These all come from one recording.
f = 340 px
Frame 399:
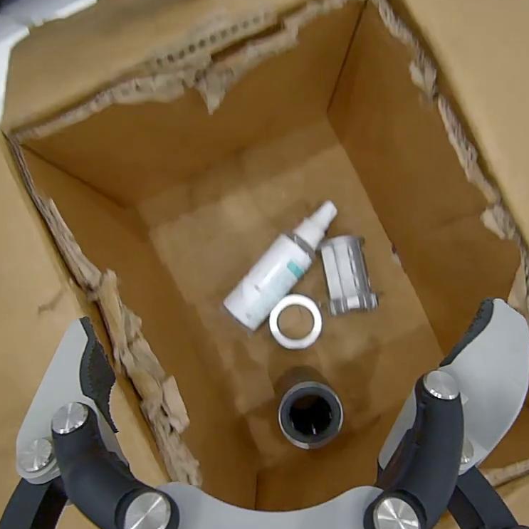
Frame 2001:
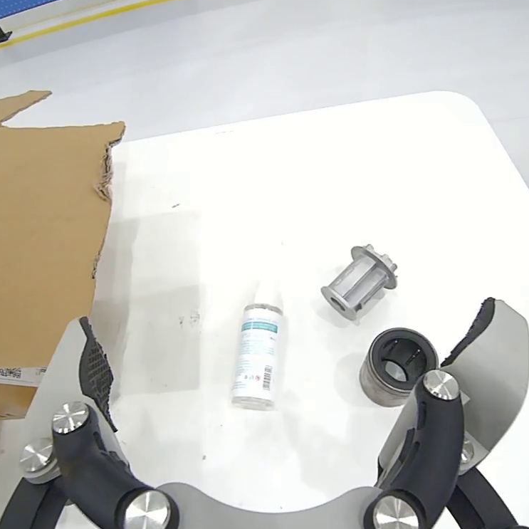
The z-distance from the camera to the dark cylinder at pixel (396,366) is 282 millimeters.
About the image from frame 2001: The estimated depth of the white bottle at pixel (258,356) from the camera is 308 millimeters.
